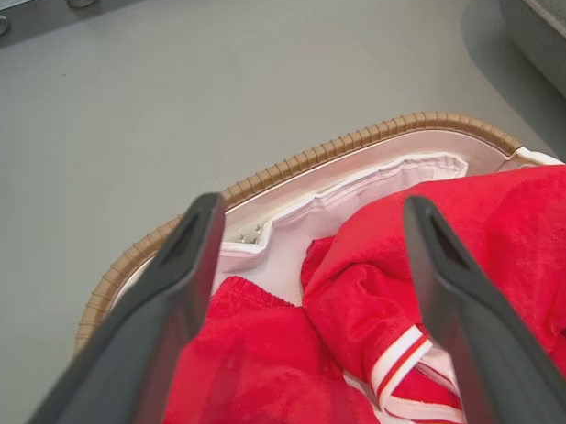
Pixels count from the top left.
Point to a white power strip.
Not in view
